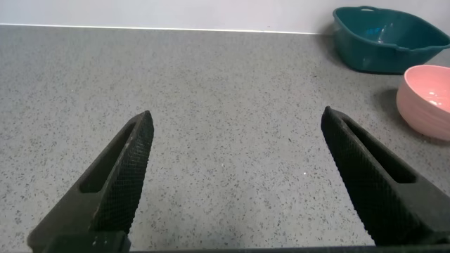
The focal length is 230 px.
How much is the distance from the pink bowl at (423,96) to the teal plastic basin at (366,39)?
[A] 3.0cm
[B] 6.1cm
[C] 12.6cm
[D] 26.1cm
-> D
